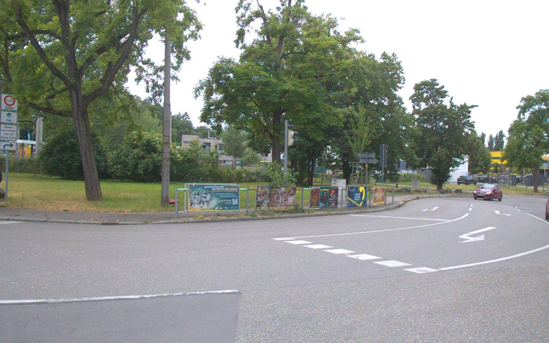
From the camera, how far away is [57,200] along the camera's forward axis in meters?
19.9

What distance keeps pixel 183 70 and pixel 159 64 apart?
13.2 ft

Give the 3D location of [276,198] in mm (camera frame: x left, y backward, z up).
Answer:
(-56, -18464, -949)

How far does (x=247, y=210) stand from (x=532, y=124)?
5758 cm

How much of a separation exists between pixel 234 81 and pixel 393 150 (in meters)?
24.0

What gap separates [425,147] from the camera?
53.4 meters

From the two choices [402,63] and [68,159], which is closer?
[68,159]

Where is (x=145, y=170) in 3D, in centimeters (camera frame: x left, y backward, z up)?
(1000, -3838, 8)

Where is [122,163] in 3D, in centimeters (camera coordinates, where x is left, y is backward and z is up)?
(1159, -3754, 58)

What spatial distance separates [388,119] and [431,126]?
12096 millimetres

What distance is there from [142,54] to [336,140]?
20165mm

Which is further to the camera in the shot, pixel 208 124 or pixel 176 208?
pixel 208 124

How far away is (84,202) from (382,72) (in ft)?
104

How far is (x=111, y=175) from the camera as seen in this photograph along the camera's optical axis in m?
43.4

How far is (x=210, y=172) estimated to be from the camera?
143 feet

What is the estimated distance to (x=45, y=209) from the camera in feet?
57.3

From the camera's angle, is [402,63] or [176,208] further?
[402,63]

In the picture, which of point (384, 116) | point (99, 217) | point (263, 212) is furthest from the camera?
point (384, 116)

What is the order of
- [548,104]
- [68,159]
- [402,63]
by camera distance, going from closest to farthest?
[68,159], [402,63], [548,104]

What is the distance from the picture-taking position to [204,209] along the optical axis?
17.1 m

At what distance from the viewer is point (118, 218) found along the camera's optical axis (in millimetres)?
16541

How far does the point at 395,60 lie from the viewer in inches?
1724

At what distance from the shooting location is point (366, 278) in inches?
283
